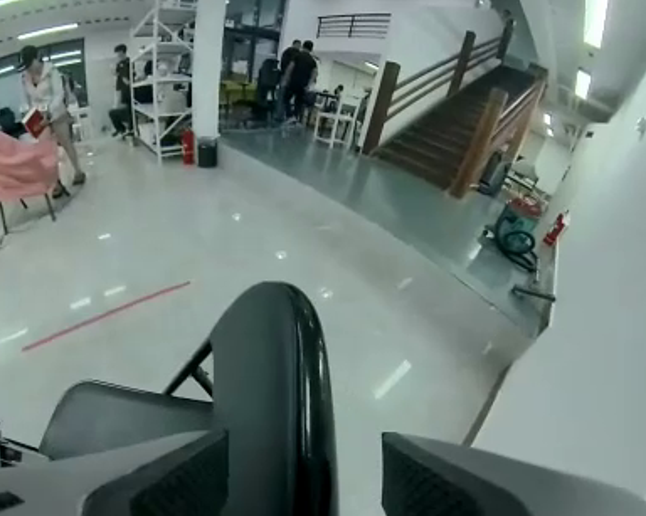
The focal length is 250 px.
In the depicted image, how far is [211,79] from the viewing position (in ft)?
8.44

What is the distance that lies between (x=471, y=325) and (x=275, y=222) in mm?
1521

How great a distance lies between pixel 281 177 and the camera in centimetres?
217.2

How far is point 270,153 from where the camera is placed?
2667mm

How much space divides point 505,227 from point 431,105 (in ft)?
10.46

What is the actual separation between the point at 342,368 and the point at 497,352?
0.89 meters

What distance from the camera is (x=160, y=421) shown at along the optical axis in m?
0.36

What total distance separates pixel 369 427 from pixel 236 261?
1153mm

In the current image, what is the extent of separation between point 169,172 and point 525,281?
351.4 cm

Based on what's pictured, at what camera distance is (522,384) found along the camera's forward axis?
82.1 centimetres

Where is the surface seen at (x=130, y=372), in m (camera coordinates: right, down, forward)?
(-0.760, 0.424, 0.770)

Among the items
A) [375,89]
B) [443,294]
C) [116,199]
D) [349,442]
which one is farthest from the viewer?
[375,89]

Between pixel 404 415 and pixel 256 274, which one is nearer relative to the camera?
pixel 404 415

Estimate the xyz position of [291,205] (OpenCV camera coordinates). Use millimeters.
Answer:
(-257, -444, 2159)

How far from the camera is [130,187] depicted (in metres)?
2.18

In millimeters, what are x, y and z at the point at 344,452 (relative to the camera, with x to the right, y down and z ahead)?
(88, 676, 731)

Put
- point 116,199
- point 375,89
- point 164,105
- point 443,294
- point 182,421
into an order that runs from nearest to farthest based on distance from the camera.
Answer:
point 182,421 < point 443,294 < point 116,199 < point 164,105 < point 375,89

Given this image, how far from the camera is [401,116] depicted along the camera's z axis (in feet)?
12.08

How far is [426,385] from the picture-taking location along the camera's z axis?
103.5 centimetres

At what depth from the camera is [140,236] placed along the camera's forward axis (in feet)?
5.02

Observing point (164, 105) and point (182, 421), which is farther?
point (164, 105)

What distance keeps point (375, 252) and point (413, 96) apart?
3306 millimetres
